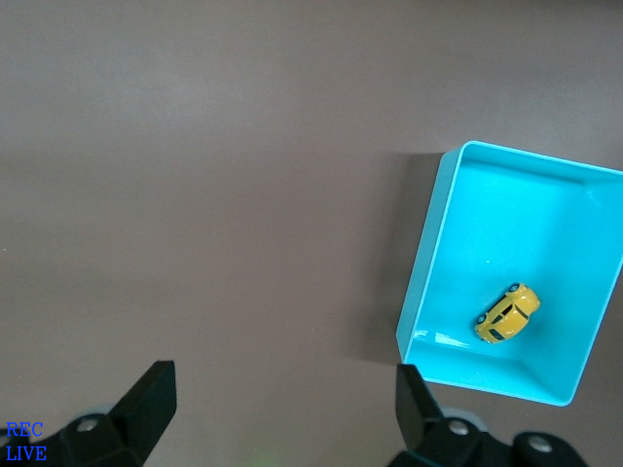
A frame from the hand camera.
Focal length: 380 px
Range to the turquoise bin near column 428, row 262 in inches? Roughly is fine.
19 inches

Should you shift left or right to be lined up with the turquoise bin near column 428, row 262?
Right

